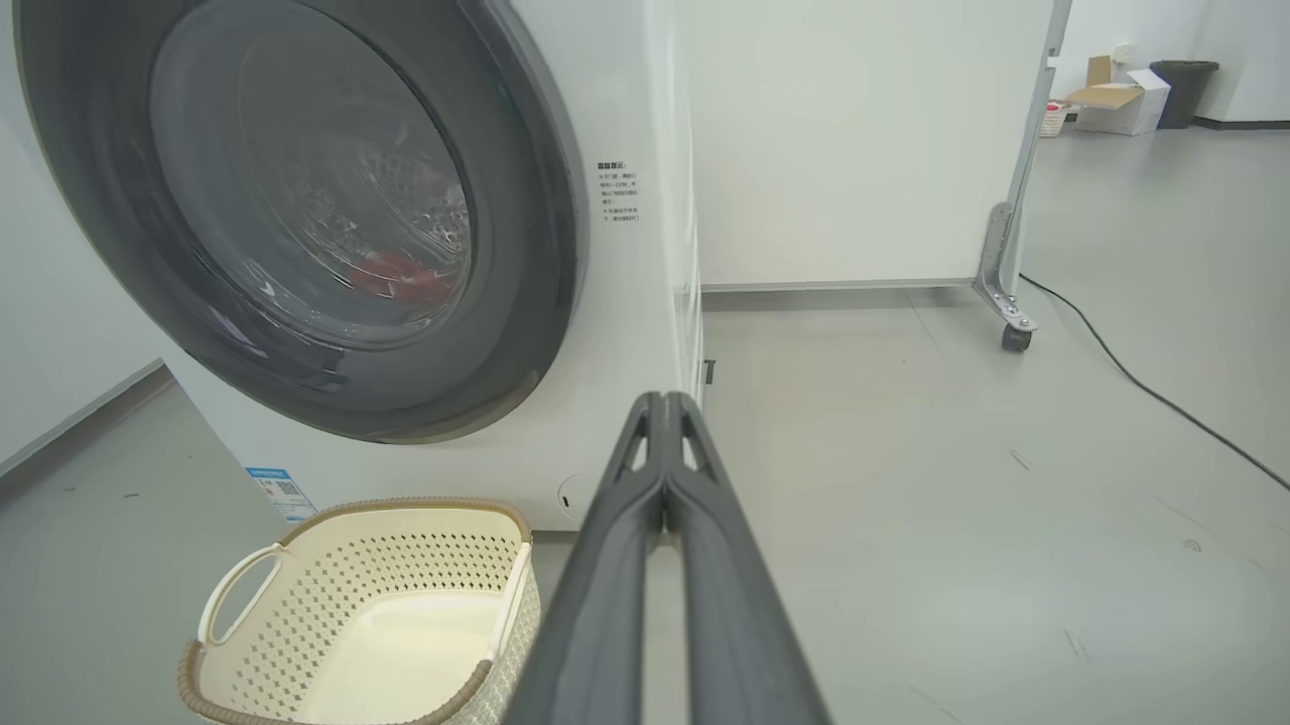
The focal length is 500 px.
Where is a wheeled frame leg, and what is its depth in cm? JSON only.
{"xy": [988, 285], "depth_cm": 93.0}
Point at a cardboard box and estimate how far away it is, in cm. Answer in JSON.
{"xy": [1122, 107], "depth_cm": 191.8}
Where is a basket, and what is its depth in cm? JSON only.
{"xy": [383, 630], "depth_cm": 53.1}
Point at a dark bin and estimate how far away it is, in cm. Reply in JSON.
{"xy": [1184, 74], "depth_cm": 186.2}
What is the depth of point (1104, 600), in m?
0.485
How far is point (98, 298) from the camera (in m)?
0.929
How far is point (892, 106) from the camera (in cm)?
78.8
